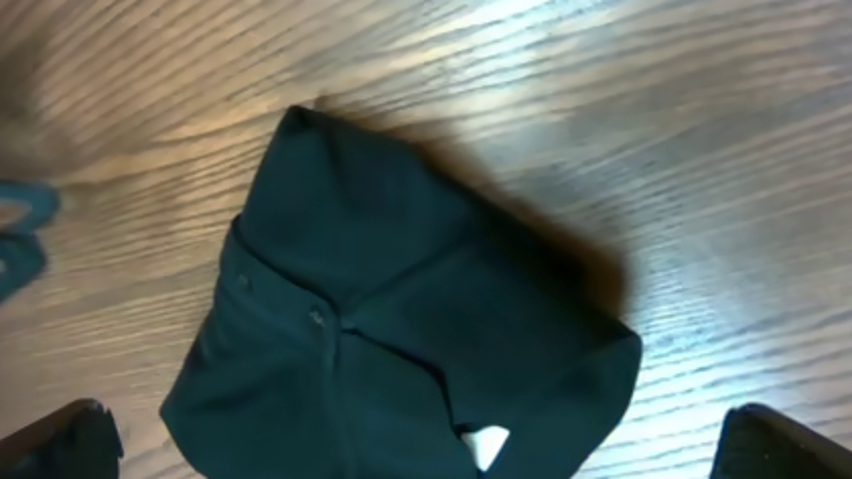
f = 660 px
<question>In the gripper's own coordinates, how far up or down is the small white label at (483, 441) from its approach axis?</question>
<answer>down: 5.8 inches</answer>
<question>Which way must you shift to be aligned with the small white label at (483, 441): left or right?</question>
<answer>right</answer>
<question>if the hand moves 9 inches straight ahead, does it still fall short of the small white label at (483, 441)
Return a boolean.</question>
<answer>false</answer>
